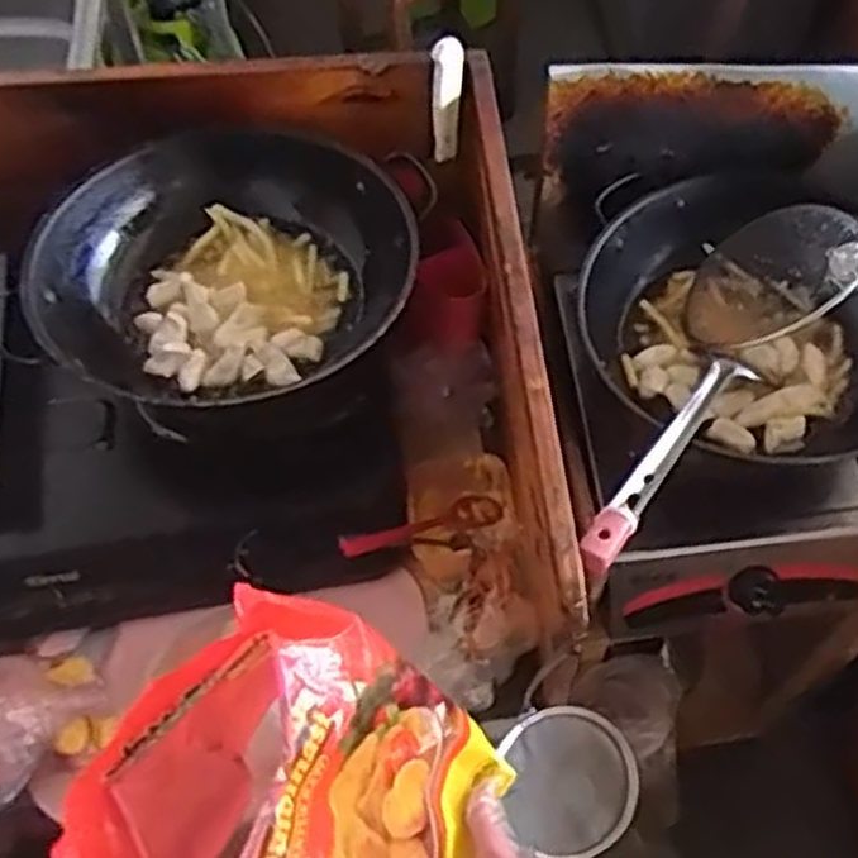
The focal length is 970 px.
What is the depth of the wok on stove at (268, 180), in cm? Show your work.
Opposite edges: (19, 268), (416, 268)
Real span parallel to the image plane ≈ 35.2 cm
Span in pixels = 416 - 19 = 397 px
Distance from the camera = focal length · real span / span in pixels = 970 · 35.2 / 397 = 86.0 cm
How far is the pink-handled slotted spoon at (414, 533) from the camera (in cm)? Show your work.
Opposite edges: (346, 557), (502, 505)
Real span parallel to the image plane ≈ 14.9 cm
Span in pixels = √((502 - 346)² + (557 - 505)²) = 164 px
Distance from the camera = focal length · real span / span in pixels = 970 · 14.9 / 164 = 88.1 cm
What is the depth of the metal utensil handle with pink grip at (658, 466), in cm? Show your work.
Opposite edges: (743, 363), (583, 563)
Real span parallel to the image plane ≈ 20.5 cm
Span in pixels = √((743 - 583)² + (563 - 363)²) = 256 px
Distance from the camera = focal length · real span / span in pixels = 970 · 20.5 / 256 = 77.7 cm
